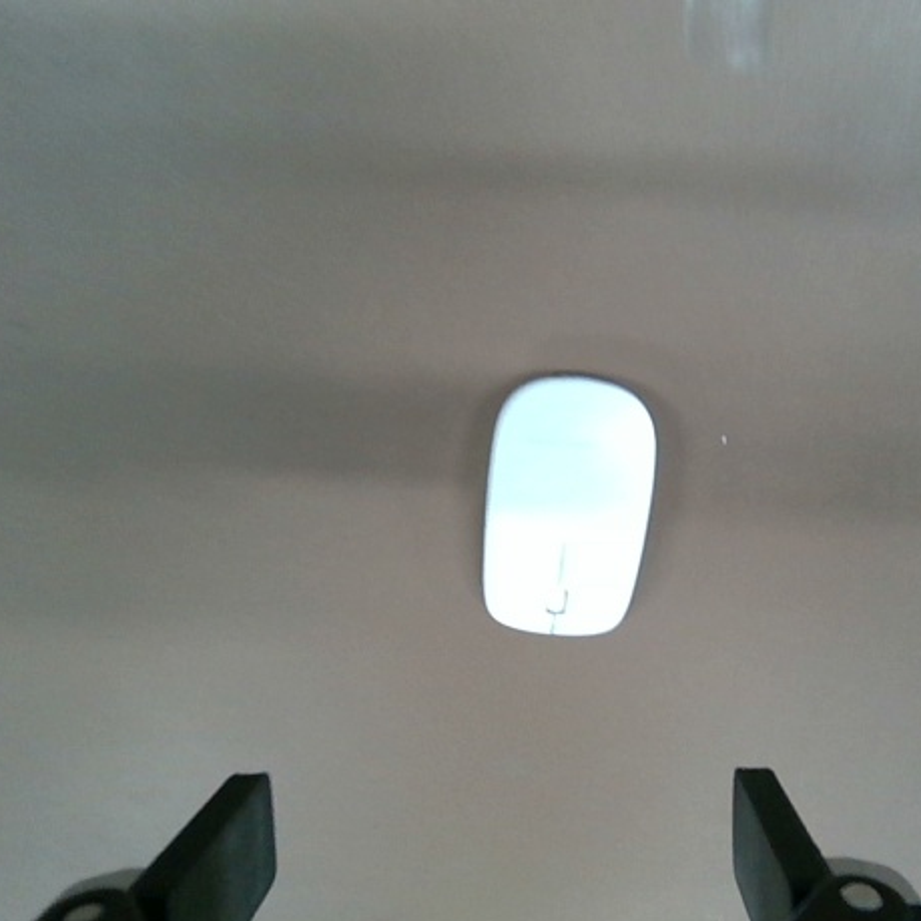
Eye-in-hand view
Query: Relative to where the hand is now, is the mouse left or right?
Result: Right, I think.
Query: how far away is the mouse from the camera in this shot
In centimeters, please.
Result: It's roughly 28.0cm from the lens.
Query: Compute the up-down displacement of the mouse from the gripper's pointing axis in the gripper's frame. In centimeters, please.
Result: Roughly 4.5cm up.
